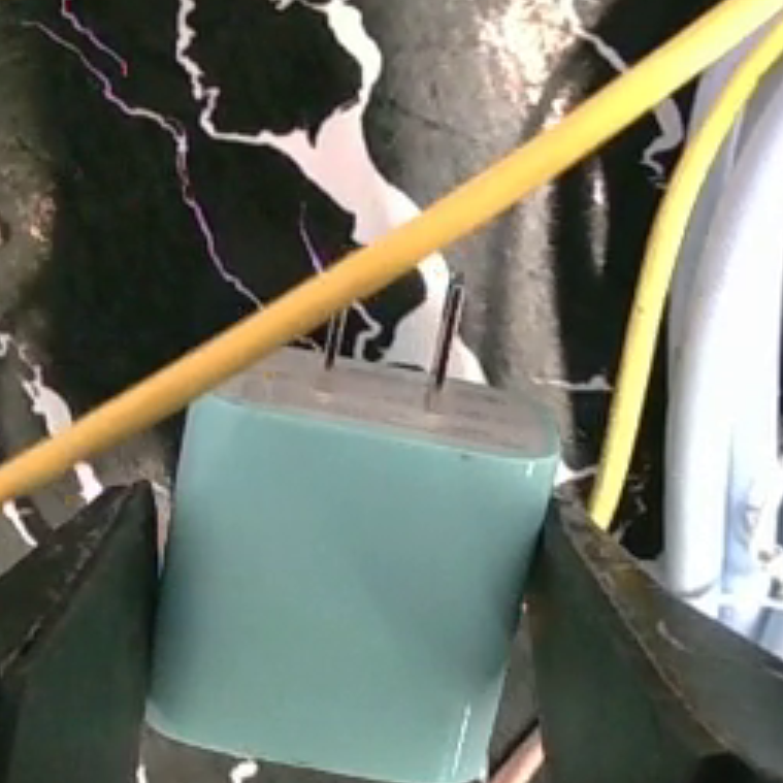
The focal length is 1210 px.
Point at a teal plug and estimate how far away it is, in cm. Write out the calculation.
Position in the image: (357, 509)
Edges: (311, 765), (386, 367)
Size in pixels = √((386 - 311)² + (765 - 367)²) = 405 px
Physical size ≈ 4.7 cm
Depth = focal length × physical size / size in pixels = 1210 × 4.7 / 405 = 14.0 cm
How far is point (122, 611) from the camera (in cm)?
11.4
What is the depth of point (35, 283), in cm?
15.7
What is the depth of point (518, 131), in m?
0.156
